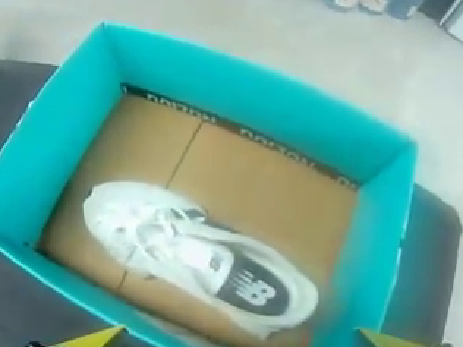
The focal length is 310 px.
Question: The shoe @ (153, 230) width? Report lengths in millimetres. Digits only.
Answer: 75

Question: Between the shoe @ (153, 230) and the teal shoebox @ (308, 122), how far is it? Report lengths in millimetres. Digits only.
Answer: 216

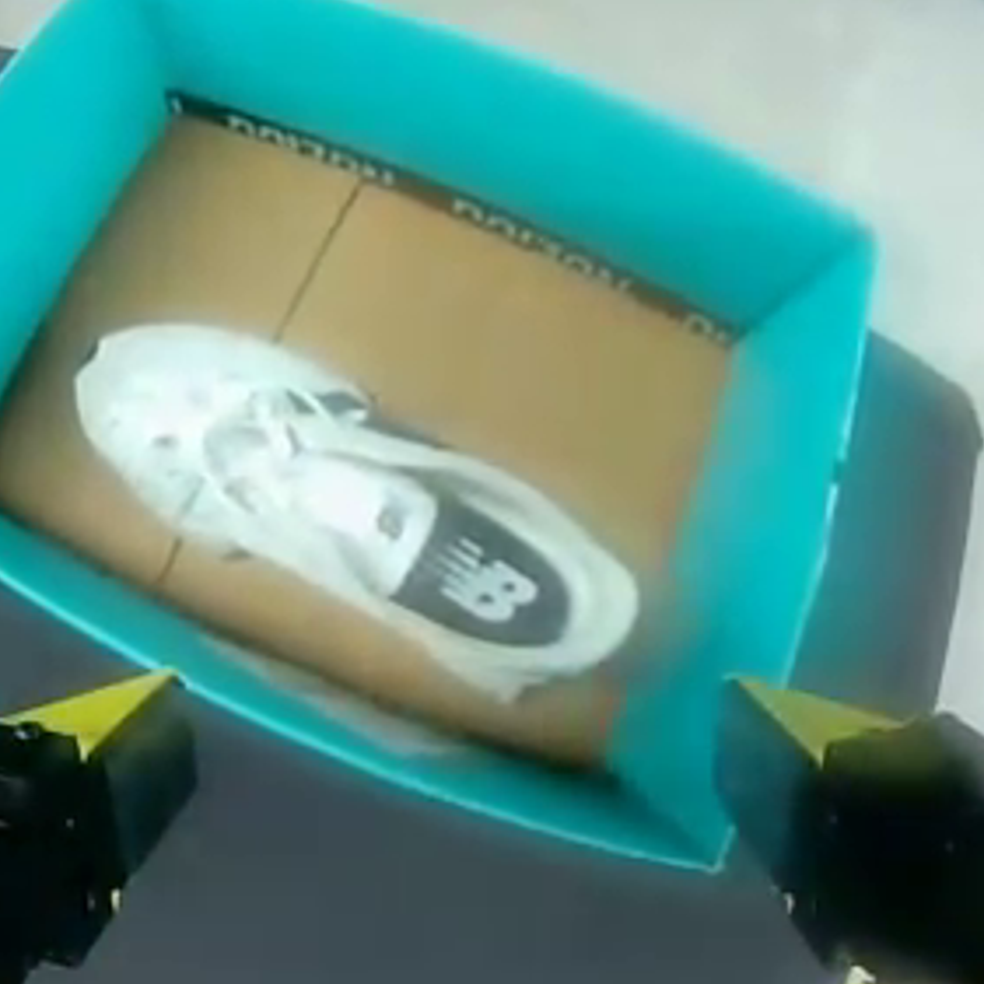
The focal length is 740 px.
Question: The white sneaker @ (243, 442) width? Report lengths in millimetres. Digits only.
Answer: 72

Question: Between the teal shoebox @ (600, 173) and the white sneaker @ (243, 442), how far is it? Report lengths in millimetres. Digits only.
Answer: 212

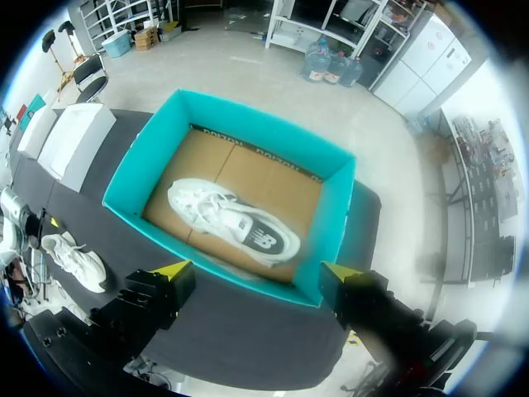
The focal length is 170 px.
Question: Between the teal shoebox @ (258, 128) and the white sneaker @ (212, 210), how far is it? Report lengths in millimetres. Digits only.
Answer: 194

